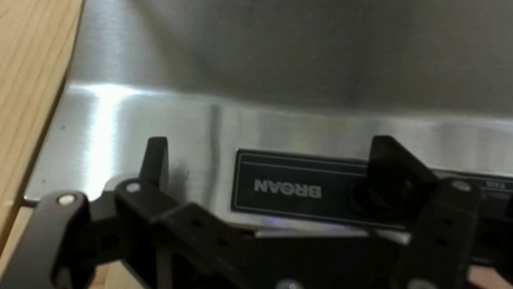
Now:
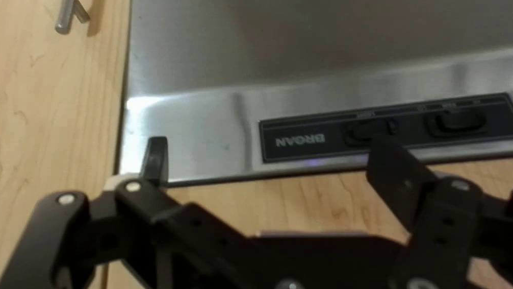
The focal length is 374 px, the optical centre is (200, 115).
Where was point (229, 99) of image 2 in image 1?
[205, 112]
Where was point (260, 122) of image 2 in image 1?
[238, 152]
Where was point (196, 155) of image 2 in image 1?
hidden
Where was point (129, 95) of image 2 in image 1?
[73, 75]
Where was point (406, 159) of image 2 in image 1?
on the gripper
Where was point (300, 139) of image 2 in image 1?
[288, 187]
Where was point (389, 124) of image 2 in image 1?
hidden
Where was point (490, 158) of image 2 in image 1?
out of view
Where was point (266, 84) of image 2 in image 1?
[258, 102]
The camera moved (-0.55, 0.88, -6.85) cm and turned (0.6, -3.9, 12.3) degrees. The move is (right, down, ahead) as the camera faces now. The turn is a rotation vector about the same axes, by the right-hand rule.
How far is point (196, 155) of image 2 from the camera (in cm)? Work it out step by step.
Match in image 1: hidden, so can't triangulate
Estimated depth ≈ 24.6 cm
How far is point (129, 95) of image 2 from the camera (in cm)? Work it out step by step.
Match in image 1: (73, 75)
Lens distortion: small
Corrected for the turn = (73, 75) rotated by (-0.6, 3.9, -12.3) degrees = (96, 104)
Shift in x = 96 − 129 = -33 px
Pixels from centre = 96 − 200 = -104 px
Depth = (focal length × move right − pixels from centre × move ahead) ÷ shift = (374 × (-0.55) − (-104) × (-6.85)) ÷ (-33) = (-205.7 − 712.4) ÷ (-33) = -918.1 ÷ (-33) = 27.8 cm
